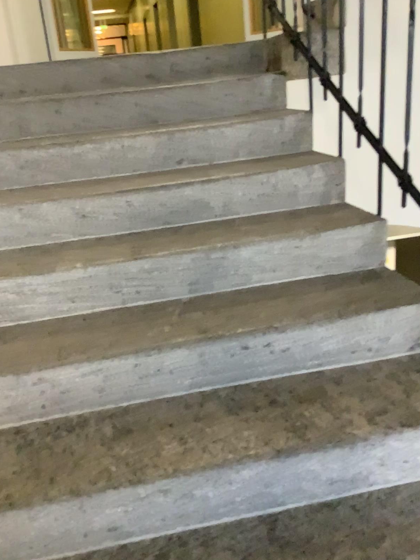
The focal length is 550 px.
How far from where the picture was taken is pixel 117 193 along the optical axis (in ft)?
6.20

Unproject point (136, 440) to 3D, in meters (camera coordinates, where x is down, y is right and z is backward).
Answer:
(0.37, -0.17, -1.28)

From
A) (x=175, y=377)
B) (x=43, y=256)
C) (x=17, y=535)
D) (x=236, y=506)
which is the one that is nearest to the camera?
(x=17, y=535)

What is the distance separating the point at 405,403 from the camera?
134cm

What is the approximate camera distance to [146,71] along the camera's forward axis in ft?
8.41

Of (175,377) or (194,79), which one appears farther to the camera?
(194,79)

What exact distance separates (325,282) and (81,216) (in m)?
0.83

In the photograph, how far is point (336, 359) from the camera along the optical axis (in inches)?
59.6

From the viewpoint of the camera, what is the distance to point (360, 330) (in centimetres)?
151

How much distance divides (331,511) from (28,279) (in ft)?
3.28

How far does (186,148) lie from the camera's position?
85.0 inches

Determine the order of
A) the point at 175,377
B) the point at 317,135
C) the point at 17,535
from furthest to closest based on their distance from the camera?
the point at 317,135
the point at 175,377
the point at 17,535

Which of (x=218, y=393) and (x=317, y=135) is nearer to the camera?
(x=218, y=393)

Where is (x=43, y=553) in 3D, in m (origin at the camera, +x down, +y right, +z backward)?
(0.58, -0.35, -1.17)

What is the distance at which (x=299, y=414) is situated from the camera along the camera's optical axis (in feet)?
4.35

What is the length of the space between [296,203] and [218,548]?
1.21 metres

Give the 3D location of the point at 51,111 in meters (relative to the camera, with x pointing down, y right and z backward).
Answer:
(-0.71, -0.67, -2.31)

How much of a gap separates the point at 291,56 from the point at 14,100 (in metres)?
1.22

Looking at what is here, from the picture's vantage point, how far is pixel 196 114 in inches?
94.4

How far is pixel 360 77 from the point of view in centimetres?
226

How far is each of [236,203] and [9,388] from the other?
38.7 inches

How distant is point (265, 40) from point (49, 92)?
101 cm

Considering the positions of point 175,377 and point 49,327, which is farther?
point 49,327
